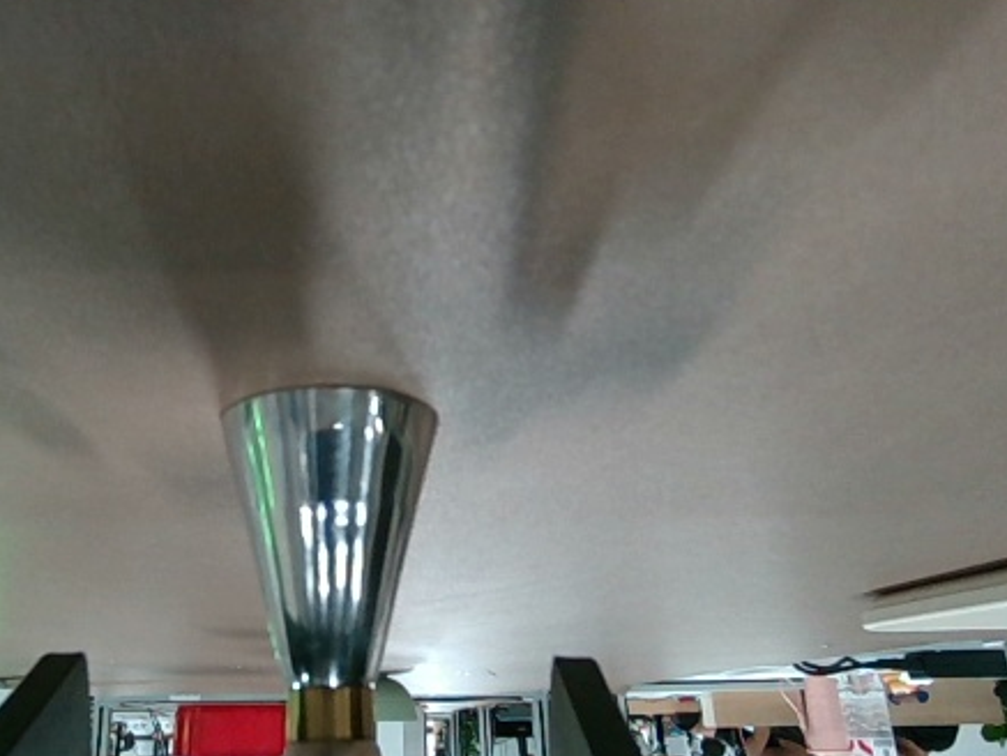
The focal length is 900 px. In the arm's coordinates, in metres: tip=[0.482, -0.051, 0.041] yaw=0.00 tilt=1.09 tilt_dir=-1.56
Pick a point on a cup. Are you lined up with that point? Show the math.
Cup: pixel (328, 510)
Where the gripper would land if lowered vertically: (314, 446)
Gap right in the picture ≈ 0.004 m
Gap up in the picture ≈ 0.026 m, after correcting for the viewing angle (in raw pixels, the point is below the landing spot)
Picture right, in the arm's axes = (cos(yaw), sin(yaw)) = (cos(0.00), sin(0.00)) = (1.000, 0.000)
Picture up, in the arm's axes = (-sin(yaw), cos(yaw)) = (0.000, 1.000)
Move = gap right × picture right + gap up × picture up = 0.004 × (1.000, 0.000) + 0.026 × (0.000, 1.000) = (0.004, 0.026) m
Target = tip + move = (0.482, -0.051) + (0.004, 0.026) = (0.486, -0.025) m
Length of the move = √(0.004² + 0.026²) = 0.026 m
Lined up (within 0.02 m)? 0.026 ≥ 0.02, so no
